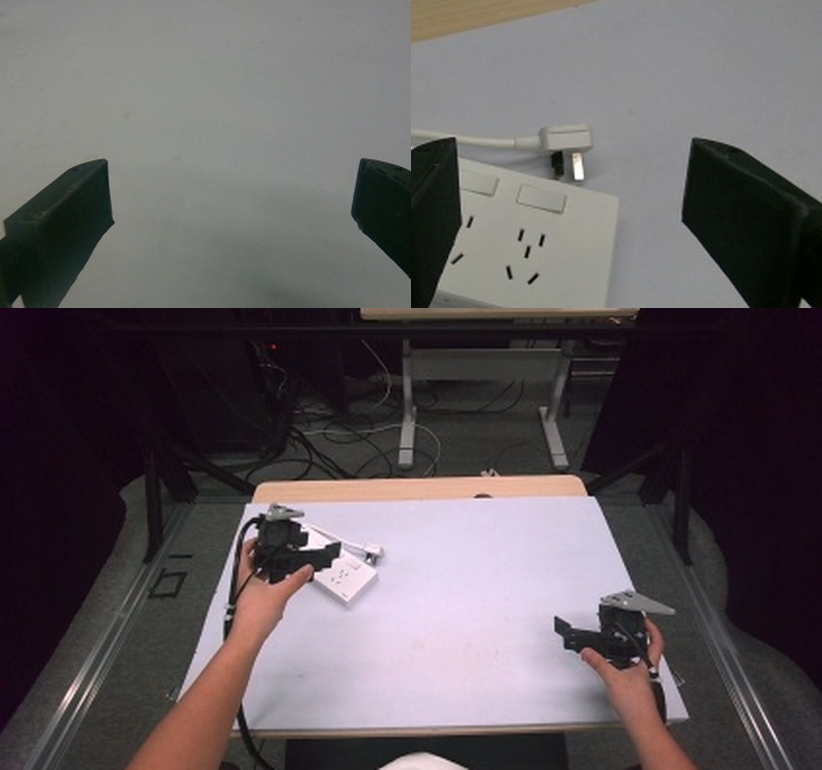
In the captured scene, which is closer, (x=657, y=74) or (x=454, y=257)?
(x=454, y=257)

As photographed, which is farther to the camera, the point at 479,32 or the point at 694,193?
the point at 479,32

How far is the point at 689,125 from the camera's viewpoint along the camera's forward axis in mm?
335

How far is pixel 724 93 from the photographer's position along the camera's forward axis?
366 mm

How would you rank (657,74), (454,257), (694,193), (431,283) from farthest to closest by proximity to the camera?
(657,74), (454,257), (694,193), (431,283)

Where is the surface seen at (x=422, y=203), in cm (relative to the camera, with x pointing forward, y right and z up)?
(7.3, -3.9, -1.0)

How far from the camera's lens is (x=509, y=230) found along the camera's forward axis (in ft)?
0.72

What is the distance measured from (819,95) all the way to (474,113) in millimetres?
311

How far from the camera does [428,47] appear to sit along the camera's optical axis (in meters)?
0.32

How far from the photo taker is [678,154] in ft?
1.03

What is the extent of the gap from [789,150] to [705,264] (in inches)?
5.25

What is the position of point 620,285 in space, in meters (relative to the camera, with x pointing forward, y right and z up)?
(0.244, 0.002, -0.083)

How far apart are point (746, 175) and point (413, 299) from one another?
0.07 m

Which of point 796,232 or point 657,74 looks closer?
point 796,232

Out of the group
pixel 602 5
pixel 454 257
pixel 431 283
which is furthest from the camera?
pixel 602 5

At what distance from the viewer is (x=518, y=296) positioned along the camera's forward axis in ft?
0.66

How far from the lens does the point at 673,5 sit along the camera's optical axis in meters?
0.43

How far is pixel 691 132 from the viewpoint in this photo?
33.1 cm

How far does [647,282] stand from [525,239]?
8.3cm

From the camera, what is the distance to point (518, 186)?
0.24 metres

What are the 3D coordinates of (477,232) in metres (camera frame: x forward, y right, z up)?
(0.216, -0.081, -0.046)

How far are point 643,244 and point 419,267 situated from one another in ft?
0.68

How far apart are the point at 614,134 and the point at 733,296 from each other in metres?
0.14
